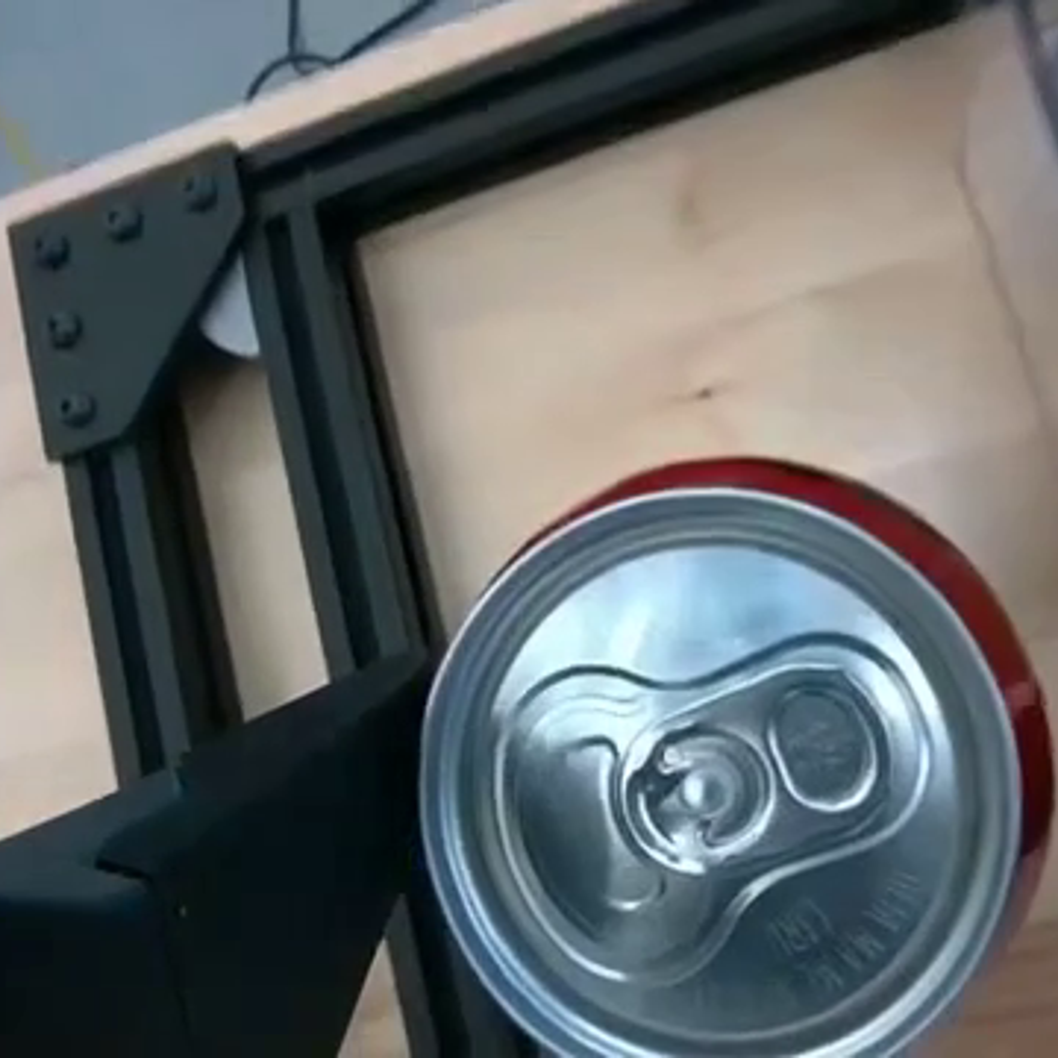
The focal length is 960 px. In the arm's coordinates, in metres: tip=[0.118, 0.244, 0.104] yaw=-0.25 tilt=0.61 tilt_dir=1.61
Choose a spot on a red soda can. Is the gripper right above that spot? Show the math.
Red soda can: pixel (724, 794)
Going straight down, the gripper lands at: (762, 705)
Gap right in the picture ≈ -0.001 m
Gap up in the picture ≈ -0.009 m
Picture right, in the arm's axes = (cos(yaw), sin(yaw)) = (cos(-0.25), sin(-0.25)) = (0.969, -0.247)
Picture up, in the arm's axes = (-sin(yaw), cos(yaw)) = (0.247, 0.969)
Move = gap right × picture right + gap up × picture up = -0.001 × (0.969, -0.247) + (-0.009) × (0.247, 0.969) = (-0.003, -0.008) m
Goal = tip + move = (0.118, 0.244) + (-0.003, -0.008) = (0.115, 0.236) m
Distance to move = √((-0.003)² + (-0.008)²) = 0.009 m
Lined up (within 0.02 m)? 0.009 < 0.02, so yes
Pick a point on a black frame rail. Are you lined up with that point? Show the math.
Black frame rail: pixel (315, 442)
Going straight down, the gripper lands at: (762, 705)
Gap right in the picture ≈ -0.107 m
Gap up in the picture ≈ 0.063 m
Picture right, in the arm's axes = (cos(yaw), sin(yaw)) = (cos(-0.25), sin(-0.25)) = (0.969, -0.247)
Picture up, in the arm's axes = (-sin(yaw), cos(yaw)) = (0.247, 0.969)
Move = gap right × picture right + gap up × picture up = -0.107 × (0.969, -0.247) + 0.063 × (0.247, 0.969) = (-0.088, 0.087) m
Goal = tip + move = (0.118, 0.244) + (-0.088, 0.087) = (0.030, 0.331) m
Distance to move = √((-0.088)² + 0.087²) = 0.124 m
Lined up (within 0.02 m)? 0.124 ≥ 0.02, so no
